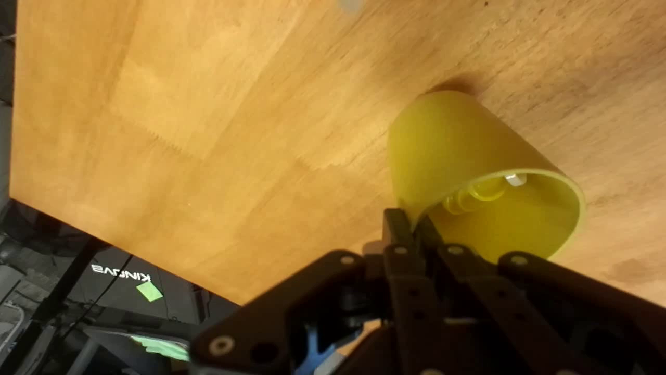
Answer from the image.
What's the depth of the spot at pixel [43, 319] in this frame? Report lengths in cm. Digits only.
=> 60.5
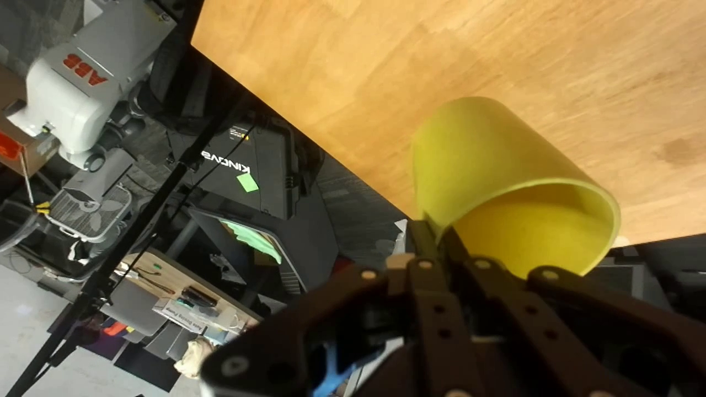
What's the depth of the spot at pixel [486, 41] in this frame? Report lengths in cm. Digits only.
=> 39.1
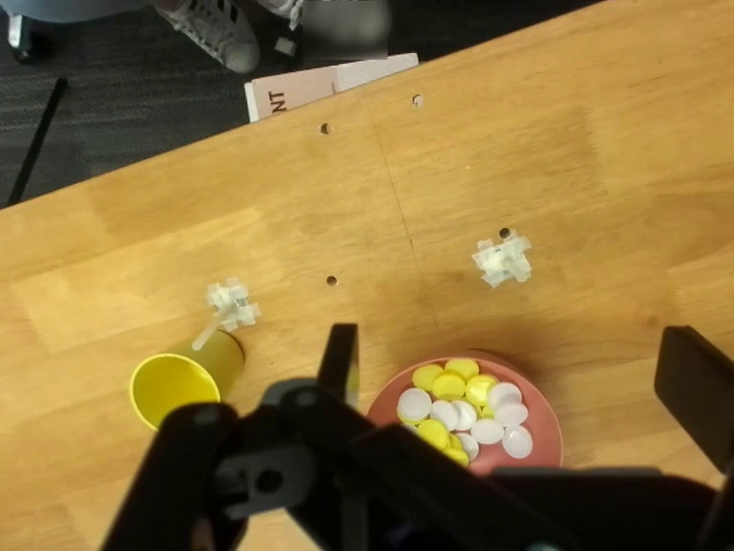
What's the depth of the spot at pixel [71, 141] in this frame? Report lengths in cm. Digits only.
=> 132.1
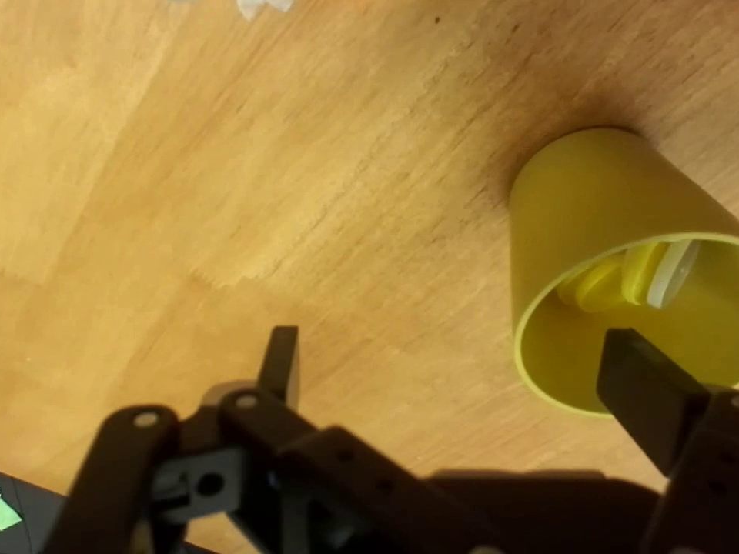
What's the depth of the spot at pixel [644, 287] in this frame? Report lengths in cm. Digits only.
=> 19.1
